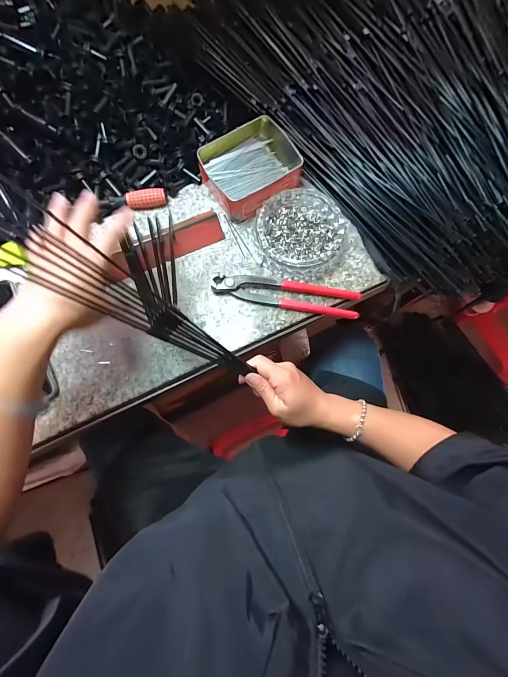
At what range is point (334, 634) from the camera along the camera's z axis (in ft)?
0.56

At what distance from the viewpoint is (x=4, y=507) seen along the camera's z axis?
0.777 feet

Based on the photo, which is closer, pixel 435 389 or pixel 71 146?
pixel 71 146

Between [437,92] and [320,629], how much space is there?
0.58m

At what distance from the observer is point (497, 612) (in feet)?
0.55

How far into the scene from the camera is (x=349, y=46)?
16.52 inches

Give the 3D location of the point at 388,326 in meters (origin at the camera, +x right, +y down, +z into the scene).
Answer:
(0.547, -0.047, 1.210)

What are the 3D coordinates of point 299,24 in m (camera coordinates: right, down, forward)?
(0.067, -0.458, 0.435)

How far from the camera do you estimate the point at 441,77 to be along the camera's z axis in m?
0.40

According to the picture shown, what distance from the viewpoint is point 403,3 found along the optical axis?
0.40m

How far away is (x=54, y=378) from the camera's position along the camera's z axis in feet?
1.24

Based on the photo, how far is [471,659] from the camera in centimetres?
15.2

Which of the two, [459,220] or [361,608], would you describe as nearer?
[361,608]

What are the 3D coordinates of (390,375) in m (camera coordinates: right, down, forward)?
(0.549, 0.150, 1.198)

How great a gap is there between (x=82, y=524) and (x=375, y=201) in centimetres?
131.8

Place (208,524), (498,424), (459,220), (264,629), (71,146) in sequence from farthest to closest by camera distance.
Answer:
(498,424)
(71,146)
(459,220)
(208,524)
(264,629)

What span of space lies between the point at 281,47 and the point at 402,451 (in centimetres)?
57.9

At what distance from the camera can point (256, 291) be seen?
1.352 feet

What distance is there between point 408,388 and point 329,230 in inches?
38.92

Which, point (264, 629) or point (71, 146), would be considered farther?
point (71, 146)

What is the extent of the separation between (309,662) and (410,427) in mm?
265

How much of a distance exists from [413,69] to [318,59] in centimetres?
13.0

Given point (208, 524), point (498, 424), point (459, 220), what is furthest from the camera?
point (498, 424)
